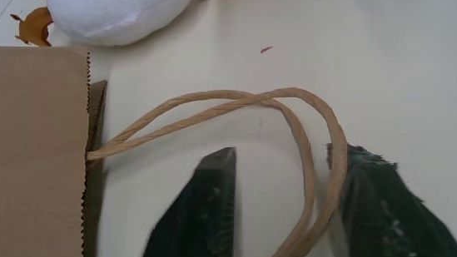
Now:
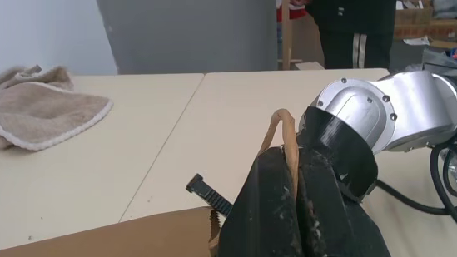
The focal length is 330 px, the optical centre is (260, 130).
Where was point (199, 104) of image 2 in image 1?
out of view
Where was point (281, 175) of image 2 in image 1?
on the gripper
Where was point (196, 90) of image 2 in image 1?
out of view
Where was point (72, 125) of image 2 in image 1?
out of view
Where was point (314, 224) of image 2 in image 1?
on the gripper
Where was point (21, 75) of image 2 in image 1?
out of view
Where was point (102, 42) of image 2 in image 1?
out of view
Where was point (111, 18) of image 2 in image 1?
out of view
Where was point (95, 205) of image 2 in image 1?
out of view
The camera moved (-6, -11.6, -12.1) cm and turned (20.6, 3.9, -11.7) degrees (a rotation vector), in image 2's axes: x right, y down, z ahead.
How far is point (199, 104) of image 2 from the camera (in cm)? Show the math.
Match in image 1: out of view, so can't triangulate
Depth by eye ≈ 57.6 cm
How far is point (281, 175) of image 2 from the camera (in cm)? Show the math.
Match in image 1: it moves with the camera, so can't triangulate
Depth by eye ≈ 7.0 cm
